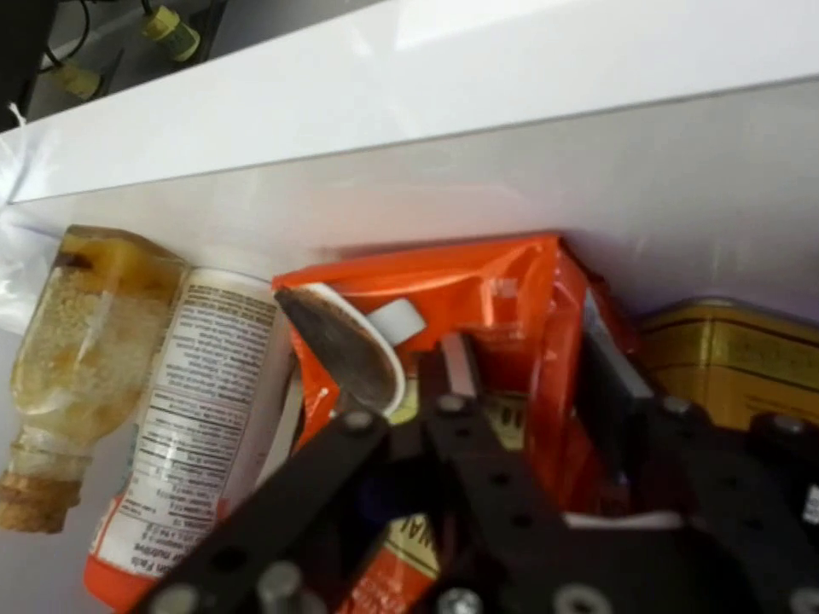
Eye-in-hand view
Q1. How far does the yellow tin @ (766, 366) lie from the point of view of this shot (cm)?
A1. 16.7 centimeters.

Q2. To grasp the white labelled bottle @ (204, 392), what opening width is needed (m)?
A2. 0.053 meters.

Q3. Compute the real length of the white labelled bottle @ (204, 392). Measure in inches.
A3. 5.0 inches.

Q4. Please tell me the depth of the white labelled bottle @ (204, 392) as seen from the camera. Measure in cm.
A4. 25.8 centimeters.

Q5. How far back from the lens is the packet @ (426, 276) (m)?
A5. 0.169 meters.

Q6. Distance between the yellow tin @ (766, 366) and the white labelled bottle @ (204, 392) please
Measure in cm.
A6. 20.3 centimeters.

